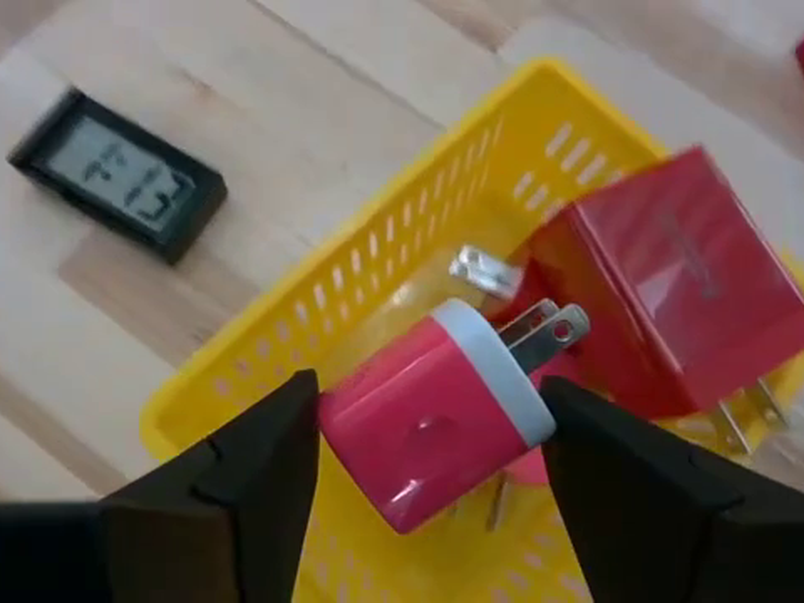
Operator: How far above or below the gripper's pointing line is the red plug-in charger block at (x=674, y=285) in the wrist camera image in cm?
Robot: 1.7 up
Operator: Can you see if the red plug-in charger block at (x=674, y=285) is left of the fingertips?
Robot: no
Operator: Relative to the gripper, how far over to the left or right is the pink plug-in charger block at (x=422, y=421) in cm?
Robot: 0.4 to the left
Operator: Forward gap along the gripper's axis between gripper tips and the red plug-in charger block at (x=674, y=285) in cm? Just the number.
Robot: 2.1
